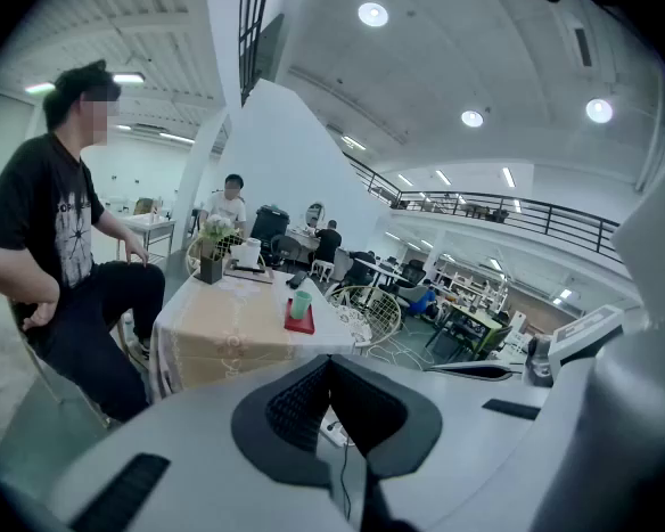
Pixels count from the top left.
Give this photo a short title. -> Gripper's view of an open workspace
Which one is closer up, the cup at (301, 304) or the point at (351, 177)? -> The cup at (301, 304)
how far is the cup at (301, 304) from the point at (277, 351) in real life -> 0.6 feet
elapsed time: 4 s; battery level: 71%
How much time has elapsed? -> The elapsed time is 4 s.
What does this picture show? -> A wide-angle view from a gripper shows a large white indoor space with people sitting around tables and a railed upper level.
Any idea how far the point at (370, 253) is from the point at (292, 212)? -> 6.2 feet
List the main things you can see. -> People, tables, chairs, a plant, a cup, ceiling lights, a railing
